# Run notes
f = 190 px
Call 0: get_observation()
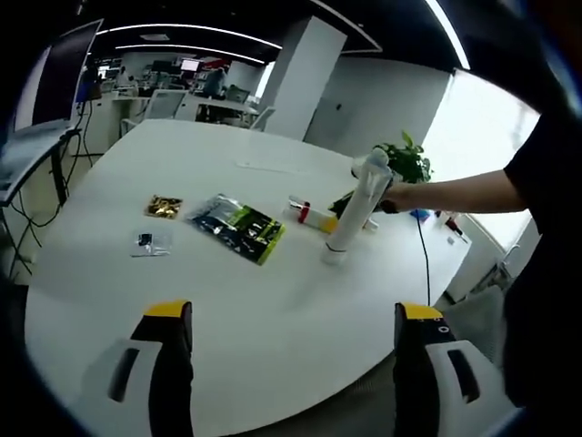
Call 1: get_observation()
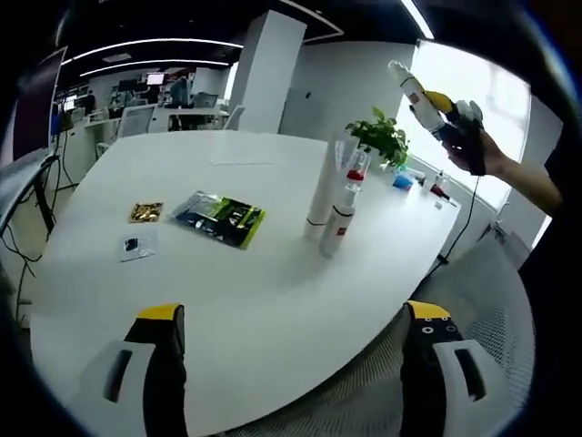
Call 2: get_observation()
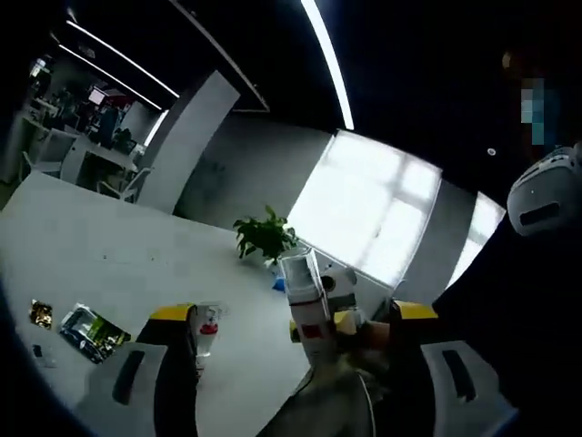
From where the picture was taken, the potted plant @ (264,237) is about 1070 millimeters away.
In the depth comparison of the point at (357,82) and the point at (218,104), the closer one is the point at (357,82).
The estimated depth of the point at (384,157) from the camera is 2439 millimeters.
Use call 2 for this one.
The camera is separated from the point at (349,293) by 262 millimeters.
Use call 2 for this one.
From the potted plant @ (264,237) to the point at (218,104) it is 2664 millimeters.
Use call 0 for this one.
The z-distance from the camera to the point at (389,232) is 560 millimeters.
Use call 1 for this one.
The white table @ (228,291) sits 213 millimeters from the camera.
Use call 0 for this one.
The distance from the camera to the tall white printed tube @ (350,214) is 287 millimeters.
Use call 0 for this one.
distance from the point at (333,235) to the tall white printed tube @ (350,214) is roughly 50 millimeters
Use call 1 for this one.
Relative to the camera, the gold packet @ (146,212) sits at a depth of 279 millimeters.
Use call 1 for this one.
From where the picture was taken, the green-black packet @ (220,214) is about 332 millimeters away.
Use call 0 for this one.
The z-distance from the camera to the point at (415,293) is 351 millimeters.
